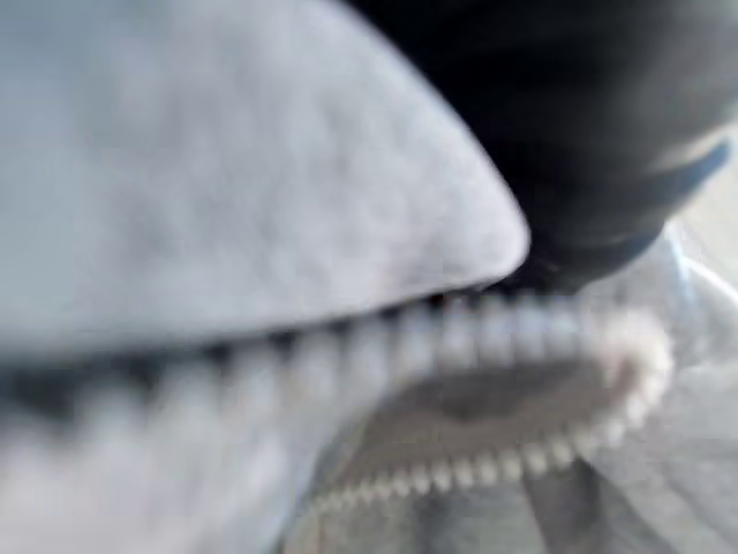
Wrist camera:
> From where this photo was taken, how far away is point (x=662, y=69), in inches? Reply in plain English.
Somewhere near 1.8 inches.
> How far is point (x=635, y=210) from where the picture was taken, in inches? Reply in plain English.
That's 2.5 inches.
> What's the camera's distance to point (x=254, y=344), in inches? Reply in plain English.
The camera is 2.2 inches from point (x=254, y=344).
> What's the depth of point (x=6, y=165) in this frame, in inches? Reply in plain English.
1.4 inches.
